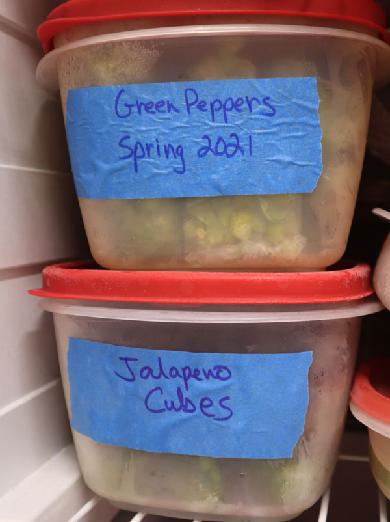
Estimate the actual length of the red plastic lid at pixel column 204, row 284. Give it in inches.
roughly 5.9 in
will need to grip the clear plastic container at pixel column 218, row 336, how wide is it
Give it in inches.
roughly 5.3 in
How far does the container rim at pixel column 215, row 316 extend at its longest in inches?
roughly 5.9 in
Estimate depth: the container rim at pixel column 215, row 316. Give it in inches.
roughly 13.0 in
